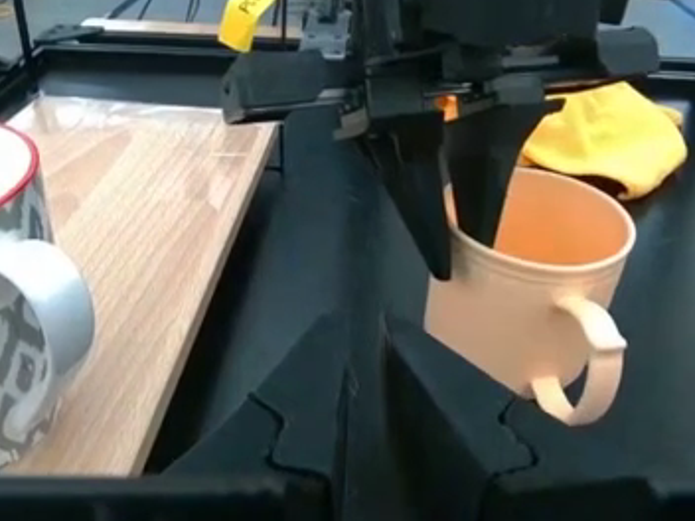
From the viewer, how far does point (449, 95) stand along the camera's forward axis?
0.878 ft

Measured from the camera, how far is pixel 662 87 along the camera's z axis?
0.660m

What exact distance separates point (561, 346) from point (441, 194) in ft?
0.275

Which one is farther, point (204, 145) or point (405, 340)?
point (204, 145)

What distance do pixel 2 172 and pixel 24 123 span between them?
28.9 centimetres

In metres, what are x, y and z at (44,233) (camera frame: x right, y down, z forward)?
(-0.092, -0.008, 0.188)

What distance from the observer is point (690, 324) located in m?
0.368

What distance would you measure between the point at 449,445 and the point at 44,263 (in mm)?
135

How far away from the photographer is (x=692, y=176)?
0.514 m

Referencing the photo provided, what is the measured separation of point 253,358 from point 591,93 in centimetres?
38.3

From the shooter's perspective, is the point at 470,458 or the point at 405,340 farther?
the point at 405,340

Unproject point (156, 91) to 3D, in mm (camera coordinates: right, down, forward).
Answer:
(-180, -159, 586)

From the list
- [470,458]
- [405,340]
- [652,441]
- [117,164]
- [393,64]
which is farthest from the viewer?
[117,164]

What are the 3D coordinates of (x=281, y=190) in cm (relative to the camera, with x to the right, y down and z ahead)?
(-4.9, -5.1, 46.1)

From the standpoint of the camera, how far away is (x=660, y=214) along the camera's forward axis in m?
0.467

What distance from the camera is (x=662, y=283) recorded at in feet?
1.313

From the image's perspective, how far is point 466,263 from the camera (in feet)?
0.920

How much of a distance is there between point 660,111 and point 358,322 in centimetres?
35.3

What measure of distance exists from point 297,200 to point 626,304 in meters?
0.220

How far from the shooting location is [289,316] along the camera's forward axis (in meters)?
0.351

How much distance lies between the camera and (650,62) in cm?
27.8

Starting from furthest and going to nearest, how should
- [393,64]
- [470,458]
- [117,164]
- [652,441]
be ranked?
[117,164]
[652,441]
[393,64]
[470,458]
